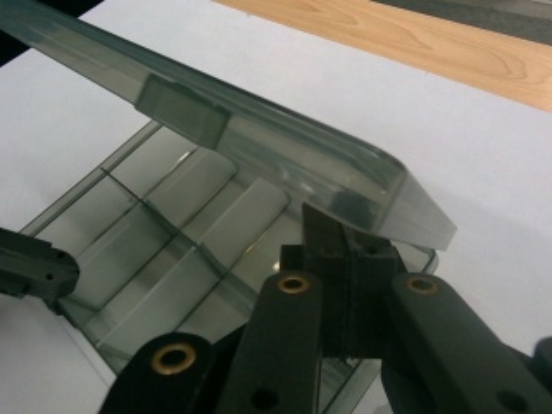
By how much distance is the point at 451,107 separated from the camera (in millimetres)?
262

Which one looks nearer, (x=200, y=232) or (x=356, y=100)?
(x=200, y=232)

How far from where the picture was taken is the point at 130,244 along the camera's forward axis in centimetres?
22.4

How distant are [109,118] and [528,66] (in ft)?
1.174

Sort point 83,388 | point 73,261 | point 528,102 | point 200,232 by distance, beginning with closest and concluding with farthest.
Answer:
point 73,261
point 83,388
point 200,232
point 528,102

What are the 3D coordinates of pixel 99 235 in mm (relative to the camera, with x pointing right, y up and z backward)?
(-120, -19, -263)

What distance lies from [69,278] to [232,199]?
0.109m

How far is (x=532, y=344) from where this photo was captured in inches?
6.74

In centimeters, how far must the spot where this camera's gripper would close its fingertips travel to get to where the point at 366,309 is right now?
3.7

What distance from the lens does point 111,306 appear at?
0.760ft

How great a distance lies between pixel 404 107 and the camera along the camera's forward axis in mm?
271

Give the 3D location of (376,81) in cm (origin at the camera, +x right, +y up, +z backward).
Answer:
(8.0, 9.9, -29.3)

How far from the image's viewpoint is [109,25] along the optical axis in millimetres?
429

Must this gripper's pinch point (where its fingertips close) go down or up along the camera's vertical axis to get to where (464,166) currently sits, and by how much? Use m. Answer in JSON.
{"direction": "up", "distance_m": 0.032}

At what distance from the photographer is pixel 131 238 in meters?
0.224

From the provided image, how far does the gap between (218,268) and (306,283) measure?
0.147m

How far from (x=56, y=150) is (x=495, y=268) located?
1.117 feet

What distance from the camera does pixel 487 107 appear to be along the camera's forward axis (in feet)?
0.834

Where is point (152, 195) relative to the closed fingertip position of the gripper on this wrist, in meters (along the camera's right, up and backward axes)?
(-0.086, 0.013, -0.108)

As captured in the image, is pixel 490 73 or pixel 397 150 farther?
pixel 490 73

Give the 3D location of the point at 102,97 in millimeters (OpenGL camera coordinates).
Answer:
(-159, 101, -356)

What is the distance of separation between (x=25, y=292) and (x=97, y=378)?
6.3 centimetres

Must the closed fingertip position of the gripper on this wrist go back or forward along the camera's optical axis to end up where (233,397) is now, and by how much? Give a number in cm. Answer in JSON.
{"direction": "back", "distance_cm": 6.4}

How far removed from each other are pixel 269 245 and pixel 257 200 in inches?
1.28

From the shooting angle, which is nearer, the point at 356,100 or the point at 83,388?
the point at 83,388

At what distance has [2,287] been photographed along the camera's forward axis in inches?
7.07

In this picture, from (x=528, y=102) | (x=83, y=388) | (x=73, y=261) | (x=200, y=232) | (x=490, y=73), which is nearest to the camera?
(x=73, y=261)
